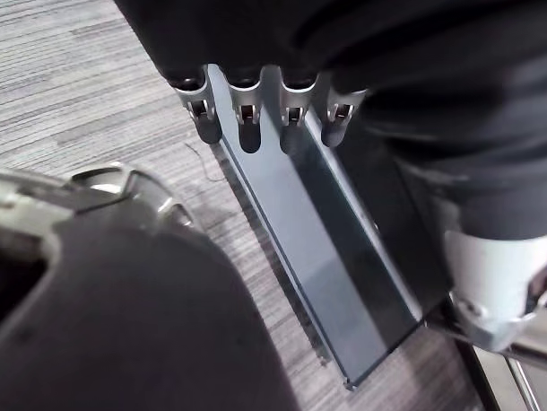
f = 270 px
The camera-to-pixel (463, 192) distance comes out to 0.07 metres.
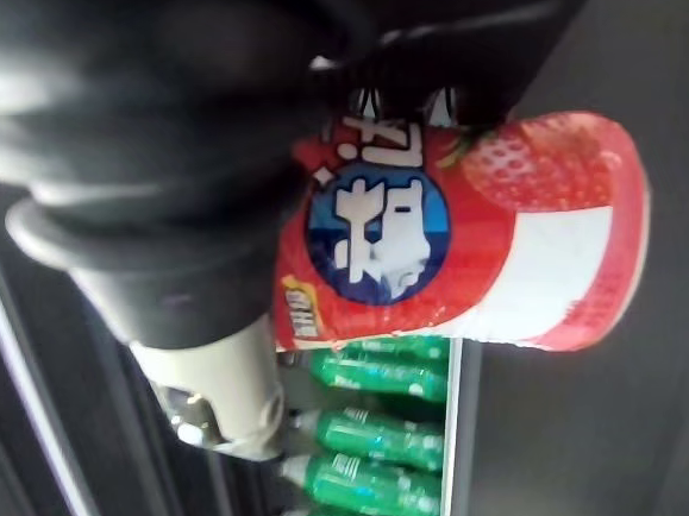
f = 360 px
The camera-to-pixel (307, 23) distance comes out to 0.05 metres.
